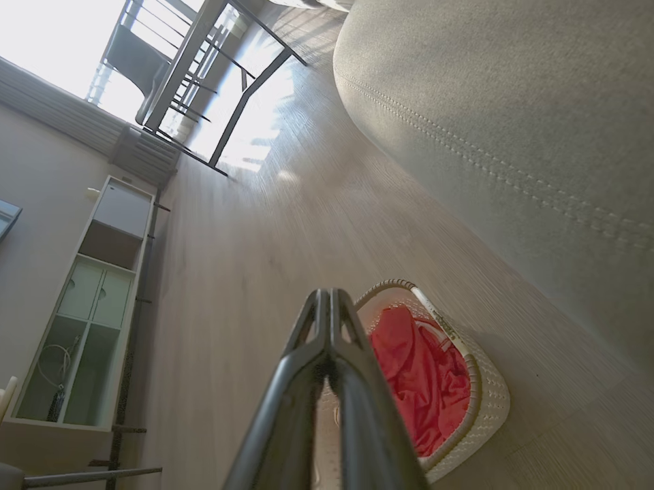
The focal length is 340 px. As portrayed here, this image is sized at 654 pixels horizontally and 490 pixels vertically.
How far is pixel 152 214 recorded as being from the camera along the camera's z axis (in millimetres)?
2470

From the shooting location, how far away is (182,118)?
3.20 m

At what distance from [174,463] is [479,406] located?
1.23m

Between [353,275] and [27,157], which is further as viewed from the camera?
[27,157]

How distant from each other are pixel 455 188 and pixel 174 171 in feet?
11.25

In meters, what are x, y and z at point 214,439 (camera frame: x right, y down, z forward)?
(-0.337, 0.582, 0.990)

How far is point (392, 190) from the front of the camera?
2.484ft

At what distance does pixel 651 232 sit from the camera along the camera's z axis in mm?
135

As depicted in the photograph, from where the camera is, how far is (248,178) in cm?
155.1

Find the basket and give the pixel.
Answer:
[490,401]

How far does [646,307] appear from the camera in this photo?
151mm

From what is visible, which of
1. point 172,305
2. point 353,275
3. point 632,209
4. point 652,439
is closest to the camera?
point 632,209

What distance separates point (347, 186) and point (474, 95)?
0.71 metres

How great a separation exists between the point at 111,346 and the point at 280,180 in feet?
4.21

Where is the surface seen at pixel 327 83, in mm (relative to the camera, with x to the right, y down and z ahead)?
(1, -606, 1239)

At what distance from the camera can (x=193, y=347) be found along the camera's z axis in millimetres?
1377

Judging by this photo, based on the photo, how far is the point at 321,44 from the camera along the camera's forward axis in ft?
4.62

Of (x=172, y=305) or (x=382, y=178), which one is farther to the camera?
(x=172, y=305)
